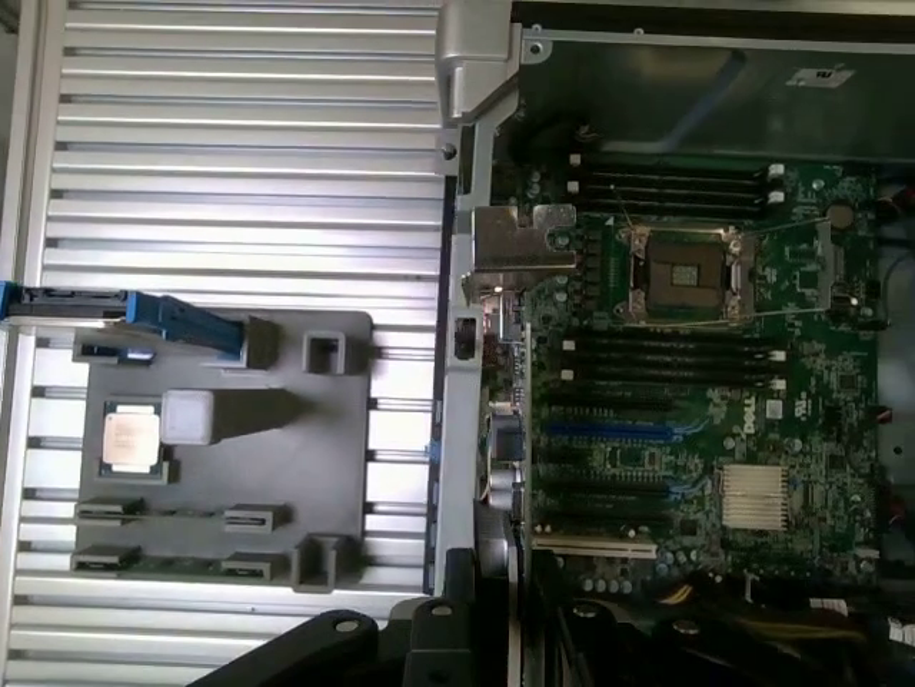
Query: Am I right that the CPU socket is wider than 20cm?
A) Yes B) No
Result: B) No
Query: depth of the CPU socket
A) 84.0cm B) 20.3cm C) 41.3cm
Result: C) 41.3cm
